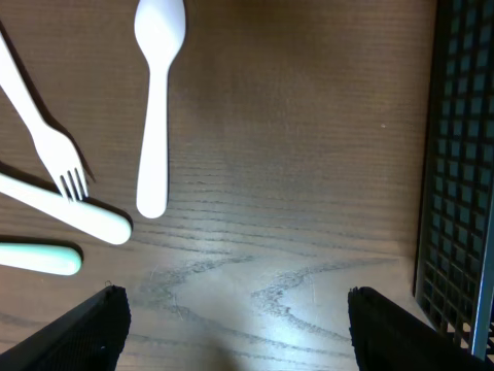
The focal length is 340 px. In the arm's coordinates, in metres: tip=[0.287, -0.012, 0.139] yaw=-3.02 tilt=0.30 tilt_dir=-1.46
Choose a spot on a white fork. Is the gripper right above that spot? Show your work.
White fork: pixel (55, 147)
Going straight down, the gripper lands at: (233, 199)
Gap right in the picture ~ -0.126 m
Gap up in the picture ~ 0.036 m
Picture right, in the arm's axes = (cos(yaw), sin(yaw)) = (cos(-3.02), sin(-3.02)) = (-0.993, -0.121)
Picture up, in the arm's axes = (-sin(yaw), cos(yaw)) = (0.121, -0.993)
Move = gap right * picture right + gap up * picture up = -0.126 * (-0.993, -0.121) + 0.036 * (0.121, -0.993) = (0.129, -0.021) m
Target = tip + move = (0.287, -0.012) + (0.129, -0.021) = (0.416, -0.033) m
Length of the move = sqrt(0.129**2 + (-0.021)**2) = 0.131 m
Lined up (within 0.02 m)? 0.131 >= 0.02, so no
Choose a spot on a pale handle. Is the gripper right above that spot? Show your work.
Pale handle: pixel (153, 164)
Going straight down, the gripper lands at: (233, 199)
Gap right in the picture ~ -0.056 m
Gap up in the picture ~ 0.025 m
Picture right, in the arm's axes = (cos(yaw), sin(yaw)) = (cos(-3.02), sin(-3.02)) = (-0.993, -0.121)
Picture up, in the arm's axes = (-sin(yaw), cos(yaw)) = (0.121, -0.993)
Move = gap right * picture right + gap up * picture up = -0.056 * (-0.993, -0.121) + 0.025 * (0.121, -0.993) = (0.059, -0.018) m
Target = tip + move = (0.287, -0.012) + (0.059, -0.018) = (0.346, -0.030) m
Length of the move = sqrt(0.059**2 + (-0.018)**2) = 0.062 m
Lined up (within 0.02 m)? 0.062 >= 0.02, so no
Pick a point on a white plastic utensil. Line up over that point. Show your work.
White plastic utensil: pixel (161, 29)
Going straight down, the gripper lands at: (233, 199)
Gap right in the picture ~ -0.048 m
Gap up in the picture ~ 0.114 m
Picture right, in the arm's axes = (cos(yaw), sin(yaw)) = (cos(-3.02), sin(-3.02)) = (-0.993, -0.121)
Picture up, in the arm's axes = (-sin(yaw), cos(yaw)) = (0.121, -0.993)
Move = gap right * picture right + gap up * picture up = -0.048 * (-0.993, -0.121) + 0.114 * (0.121, -0.993) = (0.061, -0.107) m
Target = tip + move = (0.287, -0.012) + (0.061, -0.107) = (0.348, -0.119) m
Length of the move = sqrt(0.061**2 + (-0.107)**2) = 0.123 m
Already lined up (within 0.02 m)? 0.123 >= 0.02, so no
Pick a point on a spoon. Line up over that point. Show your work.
Spoon: pixel (41, 258)
Going straight down, the gripper lands at: (233, 199)
Gap right in the picture ~ -0.144 m
Gap up in the picture ~ -0.046 m
Picture right, in the arm's axes = (cos(yaw), sin(yaw)) = (cos(-3.02), sin(-3.02)) = (-0.993, -0.121)
Picture up, in the arm's axes = (-sin(yaw), cos(yaw)) = (0.121, -0.993)
Move = gap right * picture right + gap up * picture up = -0.144 * (-0.993, -0.121) + (-0.046) * (0.121, -0.993) = (0.137, 0.063) m
Target = tip + move = (0.287, -0.012) + (0.137, 0.063) = (0.424, 0.051) m
Length of the move = sqrt(0.137**2 + 0.063**2) = 0.151 m
Already lined up (within 0.02 m)? 0.151 >= 0.02, so no
